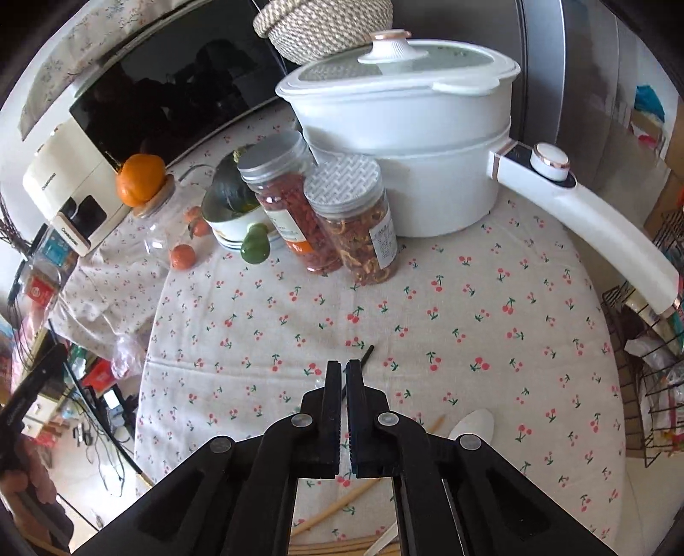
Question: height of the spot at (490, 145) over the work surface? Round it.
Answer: 0.11 meters

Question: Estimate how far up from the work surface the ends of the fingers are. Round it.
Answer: 0.10 meters

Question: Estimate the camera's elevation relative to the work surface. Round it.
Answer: 0.23 meters

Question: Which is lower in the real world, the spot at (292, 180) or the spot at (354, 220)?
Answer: The spot at (354, 220)

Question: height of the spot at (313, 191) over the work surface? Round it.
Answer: 0.11 meters

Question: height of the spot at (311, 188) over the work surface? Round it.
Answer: 0.11 meters

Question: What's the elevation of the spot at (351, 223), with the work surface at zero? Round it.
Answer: 0.09 meters

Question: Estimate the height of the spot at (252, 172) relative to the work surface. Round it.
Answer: 0.14 meters

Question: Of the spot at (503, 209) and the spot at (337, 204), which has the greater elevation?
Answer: The spot at (337, 204)

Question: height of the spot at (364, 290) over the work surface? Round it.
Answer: 0.00 meters

